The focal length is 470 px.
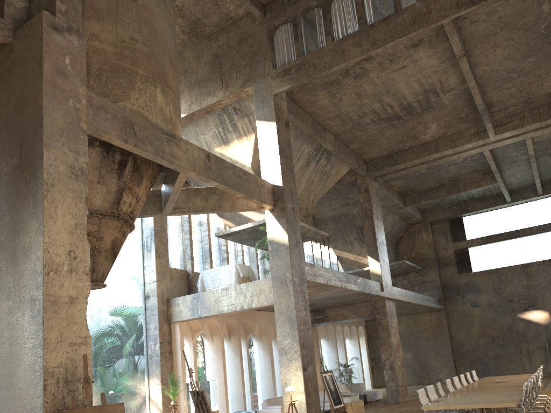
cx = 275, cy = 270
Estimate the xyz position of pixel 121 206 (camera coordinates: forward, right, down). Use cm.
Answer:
(917, -299, -124)

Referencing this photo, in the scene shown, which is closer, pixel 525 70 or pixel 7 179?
pixel 7 179

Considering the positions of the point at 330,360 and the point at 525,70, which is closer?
the point at 525,70

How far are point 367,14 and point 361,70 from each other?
1.44 metres

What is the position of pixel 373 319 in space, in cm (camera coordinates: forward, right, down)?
(2745, 567, 286)

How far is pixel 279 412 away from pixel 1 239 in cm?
1087

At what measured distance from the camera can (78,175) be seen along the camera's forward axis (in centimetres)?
600

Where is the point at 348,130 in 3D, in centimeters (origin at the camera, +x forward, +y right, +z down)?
(1611, 250, -477)

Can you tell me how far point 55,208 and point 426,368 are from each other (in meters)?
23.4

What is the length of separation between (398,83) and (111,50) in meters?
8.39

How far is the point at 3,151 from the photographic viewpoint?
6117mm

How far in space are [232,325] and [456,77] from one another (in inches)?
412

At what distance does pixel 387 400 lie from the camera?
61.6 feet

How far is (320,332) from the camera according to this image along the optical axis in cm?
2244

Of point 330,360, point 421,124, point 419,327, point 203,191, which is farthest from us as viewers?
point 419,327

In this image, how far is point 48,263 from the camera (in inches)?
213

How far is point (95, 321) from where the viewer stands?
2074 inches

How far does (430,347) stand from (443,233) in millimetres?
6328

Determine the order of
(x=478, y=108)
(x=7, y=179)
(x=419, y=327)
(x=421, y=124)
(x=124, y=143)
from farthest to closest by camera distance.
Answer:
(x=419, y=327) → (x=421, y=124) → (x=478, y=108) → (x=124, y=143) → (x=7, y=179)

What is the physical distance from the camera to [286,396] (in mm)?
11262

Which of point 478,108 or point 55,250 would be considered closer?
point 55,250

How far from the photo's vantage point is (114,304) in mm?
55208

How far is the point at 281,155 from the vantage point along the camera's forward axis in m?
12.3
